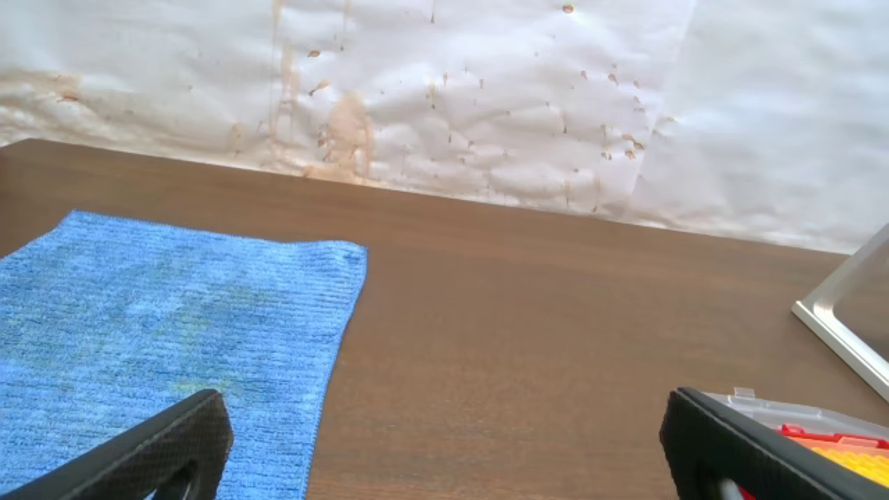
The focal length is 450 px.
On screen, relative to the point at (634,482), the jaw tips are higher.
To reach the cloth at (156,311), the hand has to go left.
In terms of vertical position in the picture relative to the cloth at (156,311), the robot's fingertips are further down.
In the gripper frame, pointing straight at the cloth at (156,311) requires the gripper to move down.
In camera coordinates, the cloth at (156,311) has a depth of 13.5 inches.
